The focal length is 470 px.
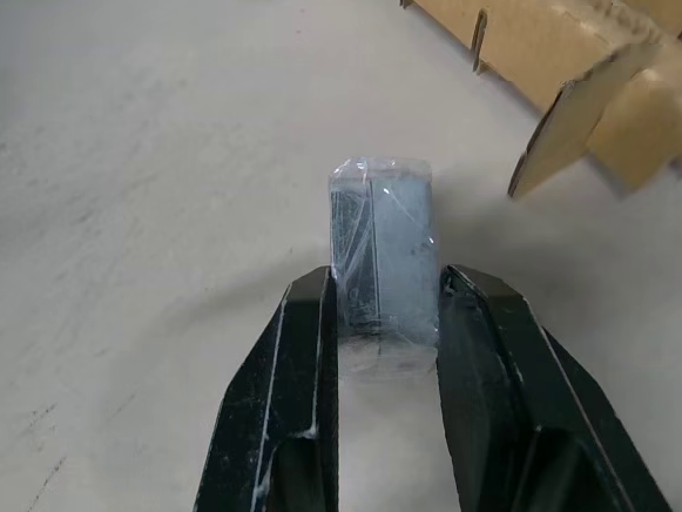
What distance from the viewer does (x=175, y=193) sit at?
0.16 meters

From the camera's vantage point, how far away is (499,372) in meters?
0.06

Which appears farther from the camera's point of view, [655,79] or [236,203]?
[236,203]

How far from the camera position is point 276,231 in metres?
0.15

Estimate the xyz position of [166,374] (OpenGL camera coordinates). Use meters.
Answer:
(-0.050, -0.034, -0.132)

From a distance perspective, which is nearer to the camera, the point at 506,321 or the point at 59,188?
the point at 506,321

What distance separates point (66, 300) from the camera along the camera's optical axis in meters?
0.15

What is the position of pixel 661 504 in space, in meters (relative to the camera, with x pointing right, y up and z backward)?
(0.037, -0.029, -0.054)

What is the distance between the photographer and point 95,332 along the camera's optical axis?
14.0 cm

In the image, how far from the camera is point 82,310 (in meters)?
0.14

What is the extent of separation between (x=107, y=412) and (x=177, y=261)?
1.87 inches

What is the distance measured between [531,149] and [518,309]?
2.41 inches

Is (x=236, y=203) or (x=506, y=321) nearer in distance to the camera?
(x=506, y=321)

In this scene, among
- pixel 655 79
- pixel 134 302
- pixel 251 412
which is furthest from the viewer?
pixel 134 302

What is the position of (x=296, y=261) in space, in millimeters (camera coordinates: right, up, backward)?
(-13, -2, -141)

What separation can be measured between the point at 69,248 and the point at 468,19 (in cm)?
15.0

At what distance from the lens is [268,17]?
0.19 m

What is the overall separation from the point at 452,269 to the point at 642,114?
6.6cm

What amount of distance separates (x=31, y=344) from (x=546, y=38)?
0.577ft

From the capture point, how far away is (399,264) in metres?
0.09

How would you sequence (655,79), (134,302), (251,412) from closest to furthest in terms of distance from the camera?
(251,412) → (655,79) → (134,302)

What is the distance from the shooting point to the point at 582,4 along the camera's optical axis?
0.12m

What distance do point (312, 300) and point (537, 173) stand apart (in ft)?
0.28
